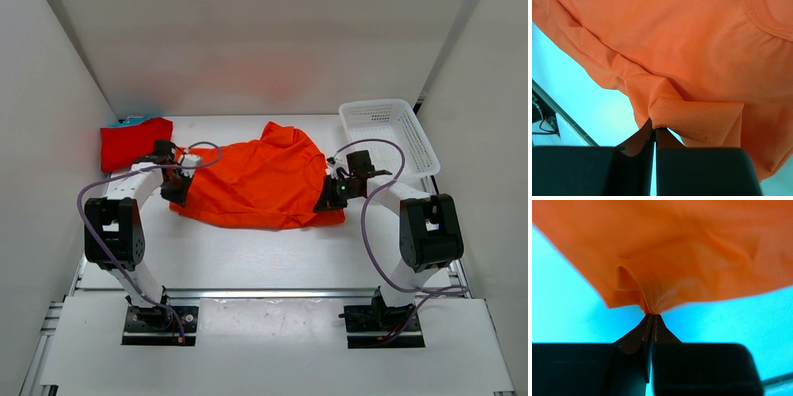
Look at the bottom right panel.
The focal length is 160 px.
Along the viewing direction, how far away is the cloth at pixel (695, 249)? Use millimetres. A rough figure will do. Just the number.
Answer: 162
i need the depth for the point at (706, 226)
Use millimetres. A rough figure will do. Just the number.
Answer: 151
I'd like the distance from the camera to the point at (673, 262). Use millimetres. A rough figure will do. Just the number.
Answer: 169
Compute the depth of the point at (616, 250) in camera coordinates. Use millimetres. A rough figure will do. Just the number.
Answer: 163
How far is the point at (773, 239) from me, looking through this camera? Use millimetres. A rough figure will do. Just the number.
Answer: 157
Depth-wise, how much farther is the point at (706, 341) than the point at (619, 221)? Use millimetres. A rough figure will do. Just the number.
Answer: 85
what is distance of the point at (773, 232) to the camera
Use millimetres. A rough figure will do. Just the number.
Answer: 154
